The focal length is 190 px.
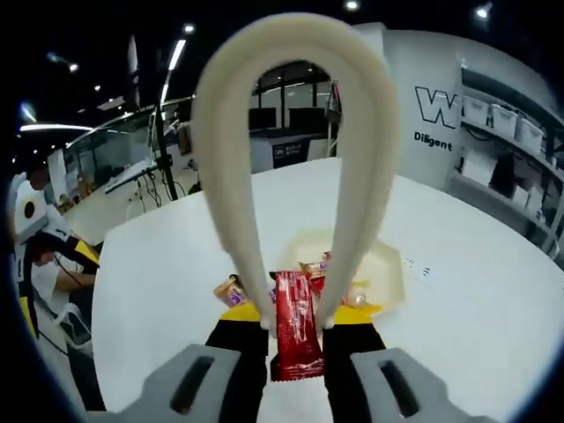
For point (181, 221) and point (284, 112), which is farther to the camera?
point (284, 112)

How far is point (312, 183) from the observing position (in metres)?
0.67

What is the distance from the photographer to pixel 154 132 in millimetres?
568

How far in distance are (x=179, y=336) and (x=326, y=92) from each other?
372.8 cm

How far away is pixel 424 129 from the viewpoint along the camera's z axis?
170.1cm

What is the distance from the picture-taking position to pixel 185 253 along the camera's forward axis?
0.35 meters

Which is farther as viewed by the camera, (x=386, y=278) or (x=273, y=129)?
(x=273, y=129)

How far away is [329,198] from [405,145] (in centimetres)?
219.2

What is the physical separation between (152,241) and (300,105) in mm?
3875

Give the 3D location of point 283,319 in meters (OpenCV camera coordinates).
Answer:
(-0.005, 0.062, 0.105)

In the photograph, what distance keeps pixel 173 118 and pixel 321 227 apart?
5095 millimetres

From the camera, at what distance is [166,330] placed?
19.4 centimetres

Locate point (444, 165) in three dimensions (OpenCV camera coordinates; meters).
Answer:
(1.891, -0.683, 1.654)

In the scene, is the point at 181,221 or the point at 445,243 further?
the point at 181,221

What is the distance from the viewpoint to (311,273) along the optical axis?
0.915ft

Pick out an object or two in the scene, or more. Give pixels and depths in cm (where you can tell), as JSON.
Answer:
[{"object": "red packet", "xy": [295, 324], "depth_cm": 10.2}, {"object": "tray", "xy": [389, 276], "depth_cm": 27.3}, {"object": "seated person", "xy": [48, 260]}]

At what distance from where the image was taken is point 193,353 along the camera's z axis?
4.8 centimetres

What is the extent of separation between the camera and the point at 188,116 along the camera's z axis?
2053mm
